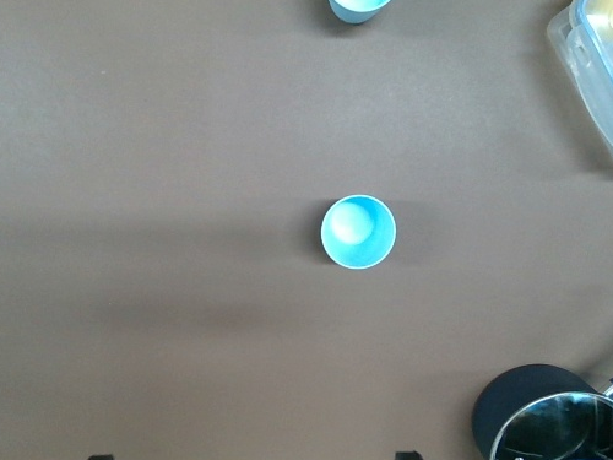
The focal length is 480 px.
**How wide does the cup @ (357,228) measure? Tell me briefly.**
I'd put it at 8.3 centimetres.

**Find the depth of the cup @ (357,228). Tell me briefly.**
I'd say 55.9 centimetres.

